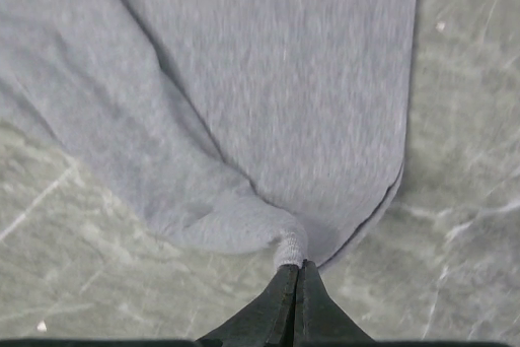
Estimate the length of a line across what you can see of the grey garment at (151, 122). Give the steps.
Physical size ≈ 29.4 cm
Opposite edges: (13, 122), (405, 122)
Size in the image = 405 - 13 = 392 px
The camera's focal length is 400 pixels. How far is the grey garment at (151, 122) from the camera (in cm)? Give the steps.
Distance from the camera = focal length * physical size / size in the image = 400 * 29.4 / 392 = 30.0 cm
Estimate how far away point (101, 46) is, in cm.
28.2
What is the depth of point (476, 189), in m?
0.277
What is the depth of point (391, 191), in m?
0.280
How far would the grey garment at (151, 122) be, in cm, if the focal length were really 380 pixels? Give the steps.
Distance from the camera = focal length * physical size / size in the image = 380 * 29.4 / 392 = 28.5 cm
